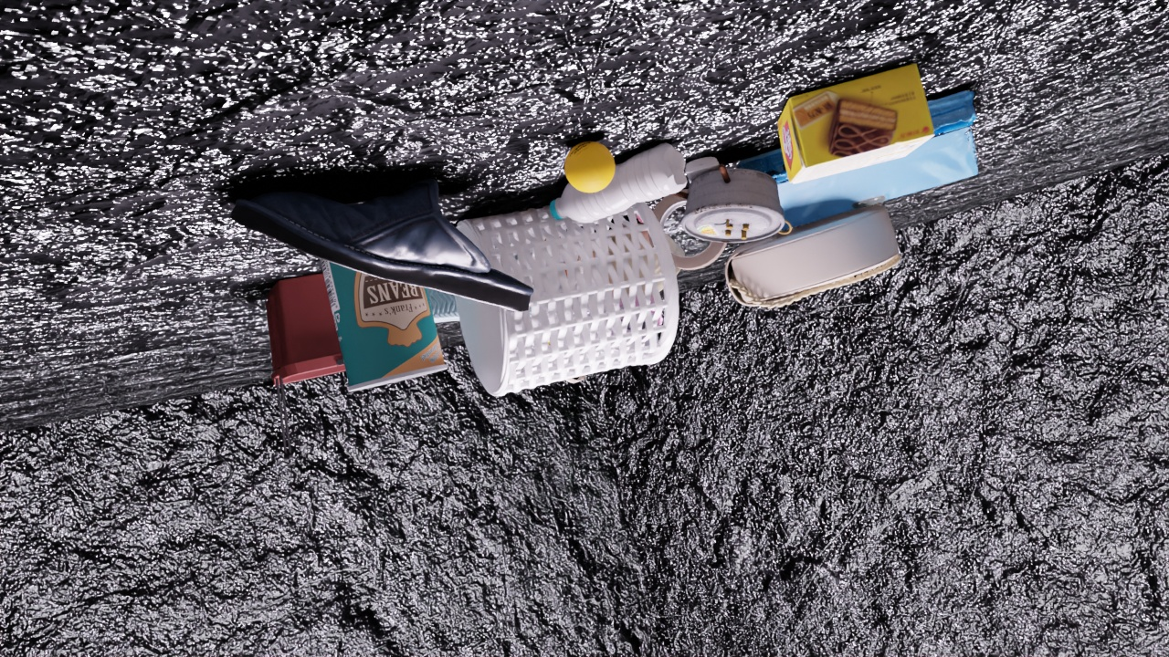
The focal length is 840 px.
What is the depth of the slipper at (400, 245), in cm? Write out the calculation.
Edges: (232, 216), (532, 288)
Physical size parallel to the image plane ~ 24.3 cm
Apparent size = sqrt((532 - 232)**2 + (288 - 216)**2) = 309 px
Depth = focal length * physical size / apparent size = 840 * 24.3 / 309 = 66.1 cm
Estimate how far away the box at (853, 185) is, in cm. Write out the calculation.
Edges: (738, 165), (973, 92)
Physical size parallel to the image plane ~ 26.5 cm
Apparent size = sqrt((973 - 738)**2 + (165 - 92)**2) = 246 px
Depth = focal length * physical size / apparent size = 840 * 26.5 / 246 = 90.5 cm
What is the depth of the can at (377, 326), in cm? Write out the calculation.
Edges: (327, 261), (355, 391)
Physical size parallel to the image plane ~ 13.3 cm
Apparent size = sqrt((355 - 327)**2 + (391 - 261)**2) = 133 px
Depth = focal length * physical size / apparent size = 840 * 13.3 / 133 = 84.0 cm
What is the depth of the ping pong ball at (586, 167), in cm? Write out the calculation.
Edges: (563, 167), (616, 167)
Physical size parallel to the image plane ~ 4.2 cm
Apparent size = 616 - 563 = 53 px
Depth = focal length * physical size / apparent size = 840 * 4.2 / 53 = 66.6 cm
